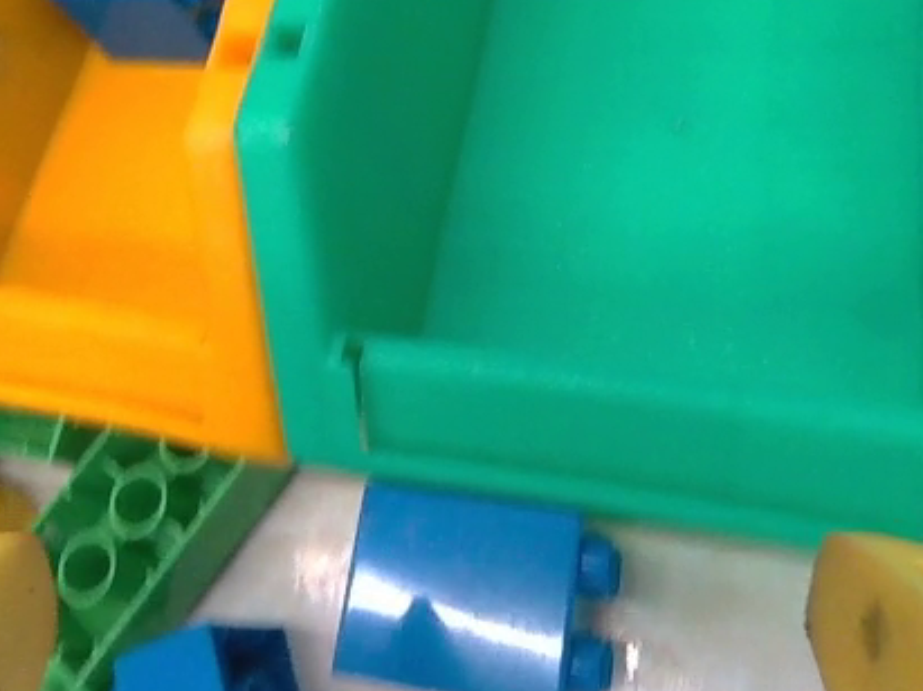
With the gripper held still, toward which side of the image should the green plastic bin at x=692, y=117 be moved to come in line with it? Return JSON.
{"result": "left"}

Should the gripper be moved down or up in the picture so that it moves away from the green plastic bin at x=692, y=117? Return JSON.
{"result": "down"}

